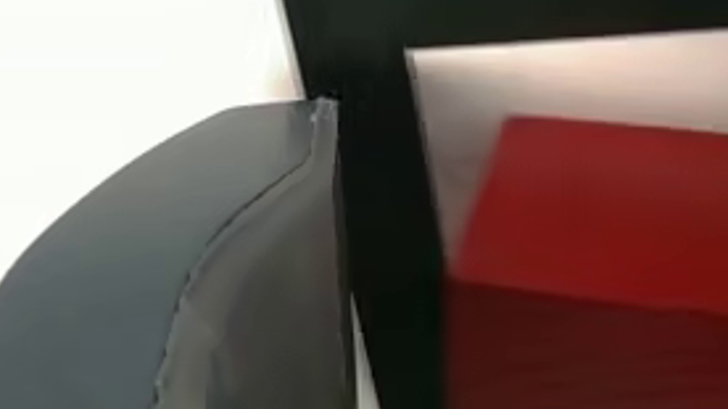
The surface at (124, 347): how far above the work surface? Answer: 79mm
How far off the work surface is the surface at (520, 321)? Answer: 39mm
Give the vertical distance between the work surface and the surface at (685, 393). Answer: 39mm
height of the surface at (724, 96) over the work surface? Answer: 0mm
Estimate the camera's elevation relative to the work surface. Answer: 133mm
